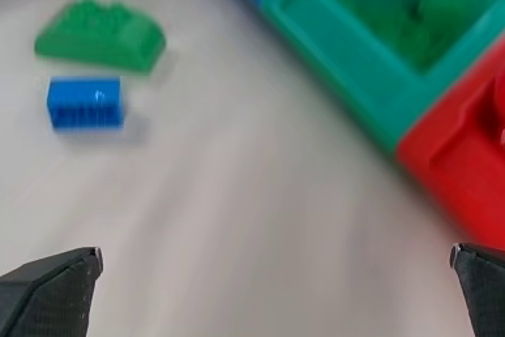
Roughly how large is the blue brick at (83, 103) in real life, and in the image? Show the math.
Real size ≈ 3.3 cm
Opposite edges: (47, 103), (123, 103)
Apparent size = 123 - 47 = 76 px
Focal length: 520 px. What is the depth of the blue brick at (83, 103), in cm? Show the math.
Depth = focal length × real size / apparent size = 520 × 3.3 / 76 = 22.6 cm
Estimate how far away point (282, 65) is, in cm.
28.3
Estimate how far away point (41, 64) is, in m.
0.271
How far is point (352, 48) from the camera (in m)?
0.231
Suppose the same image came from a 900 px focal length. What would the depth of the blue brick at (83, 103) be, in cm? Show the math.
Depth = focal length × real size / apparent size = 900 × 3.3 / 76 = 39.1 cm
